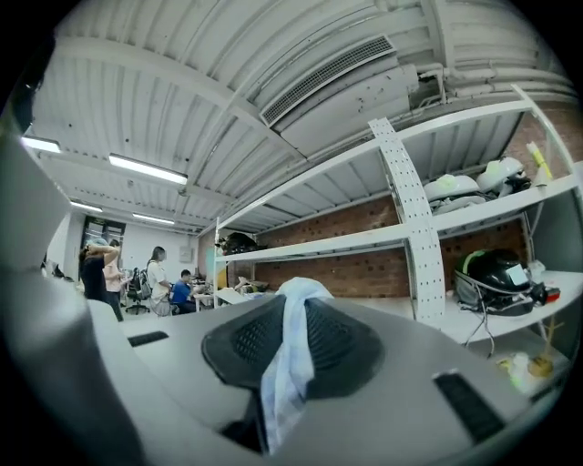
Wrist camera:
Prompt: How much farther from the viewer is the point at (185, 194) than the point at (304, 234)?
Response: 0.41 m

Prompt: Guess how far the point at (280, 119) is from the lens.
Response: 1.12 m

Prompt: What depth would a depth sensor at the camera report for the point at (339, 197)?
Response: 1.14 m

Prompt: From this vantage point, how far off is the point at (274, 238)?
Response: 1.89 m

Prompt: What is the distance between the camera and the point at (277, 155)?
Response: 1.90 m

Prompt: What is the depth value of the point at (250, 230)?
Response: 2.00 m

